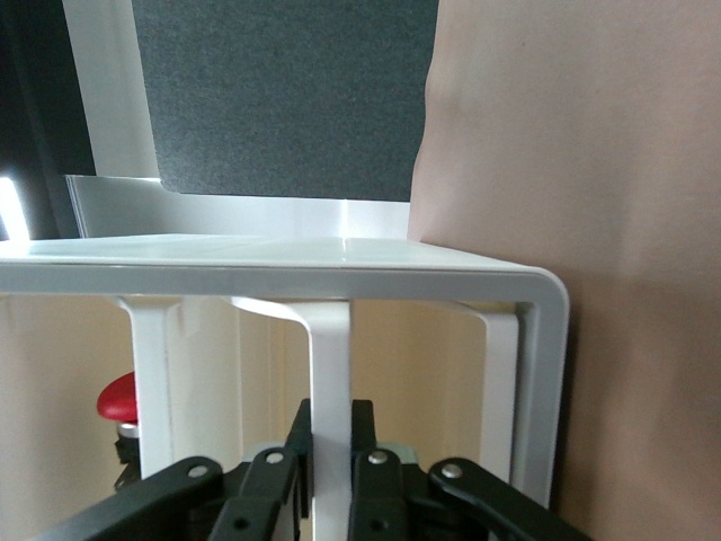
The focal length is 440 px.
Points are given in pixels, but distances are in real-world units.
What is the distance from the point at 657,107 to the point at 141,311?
177mm

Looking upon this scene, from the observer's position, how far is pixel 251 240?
12.78 inches

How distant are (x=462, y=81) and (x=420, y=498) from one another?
319 millimetres

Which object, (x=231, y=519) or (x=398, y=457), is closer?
(x=231, y=519)

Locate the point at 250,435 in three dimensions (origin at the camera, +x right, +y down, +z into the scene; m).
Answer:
(-0.074, 0.105, 0.285)

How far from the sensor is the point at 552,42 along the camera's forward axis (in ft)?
0.625

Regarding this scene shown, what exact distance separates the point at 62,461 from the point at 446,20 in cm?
44.0

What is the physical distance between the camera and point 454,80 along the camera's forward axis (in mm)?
367

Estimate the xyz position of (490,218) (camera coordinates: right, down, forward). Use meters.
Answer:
(0.077, -0.035, 0.267)

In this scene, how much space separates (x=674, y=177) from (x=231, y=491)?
0.143 m

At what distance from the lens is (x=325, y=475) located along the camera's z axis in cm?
13.3

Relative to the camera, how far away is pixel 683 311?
0.367 feet

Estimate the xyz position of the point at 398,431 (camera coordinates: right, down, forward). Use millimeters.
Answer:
(24, 109, 307)

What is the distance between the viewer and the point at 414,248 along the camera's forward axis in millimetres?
284

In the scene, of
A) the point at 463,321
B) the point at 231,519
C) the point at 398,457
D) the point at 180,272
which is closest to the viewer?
the point at 231,519

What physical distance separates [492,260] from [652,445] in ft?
0.298

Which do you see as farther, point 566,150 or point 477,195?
point 477,195

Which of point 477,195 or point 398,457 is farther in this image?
point 477,195

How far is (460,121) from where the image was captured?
346mm

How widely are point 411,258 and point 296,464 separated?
9.3 centimetres

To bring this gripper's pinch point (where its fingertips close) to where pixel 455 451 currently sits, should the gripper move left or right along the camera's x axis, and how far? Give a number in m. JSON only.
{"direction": "right", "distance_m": 0.053}

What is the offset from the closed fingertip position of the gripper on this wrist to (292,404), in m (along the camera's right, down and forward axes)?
(-0.041, 0.029, 0.146)

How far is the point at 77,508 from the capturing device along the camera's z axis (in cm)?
20.4

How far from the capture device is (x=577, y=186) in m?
0.167

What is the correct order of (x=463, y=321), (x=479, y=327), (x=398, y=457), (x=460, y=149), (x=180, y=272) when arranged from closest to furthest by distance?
(x=398, y=457) < (x=180, y=272) < (x=479, y=327) < (x=463, y=321) < (x=460, y=149)

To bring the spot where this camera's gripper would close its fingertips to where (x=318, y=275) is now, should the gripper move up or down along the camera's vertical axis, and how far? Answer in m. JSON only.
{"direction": "up", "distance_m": 0.062}

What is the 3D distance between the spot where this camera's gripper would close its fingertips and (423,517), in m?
0.061
